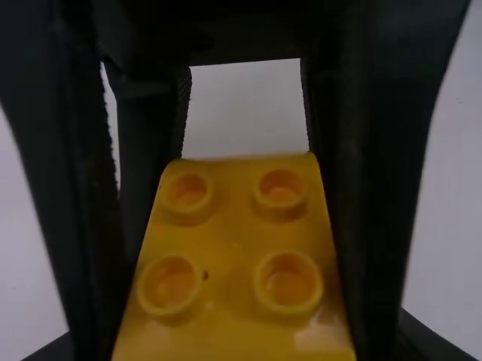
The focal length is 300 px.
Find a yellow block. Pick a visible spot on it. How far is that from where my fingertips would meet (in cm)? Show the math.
Where the fingertips would meet: pixel (248, 289), depth ~ 9.5 cm
Yellow block: pixel (236, 282), depth ~ 4.9 cm
Ahead = object depth - fingertip depth = 4.9 - 9.5 = -4.6 cm
Right of the fingertips ~ -0.2 cm
Down from the fingertips ~ -1.8 cm
Distance = sqrt(ahead**2 + right**2 + down**2) = sqrt((-4.6)**2 + (-0.2)**2 + (-1.8)**2) = 4.9 cm
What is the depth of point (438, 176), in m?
0.136
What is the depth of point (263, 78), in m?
0.193
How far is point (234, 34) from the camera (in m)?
0.083
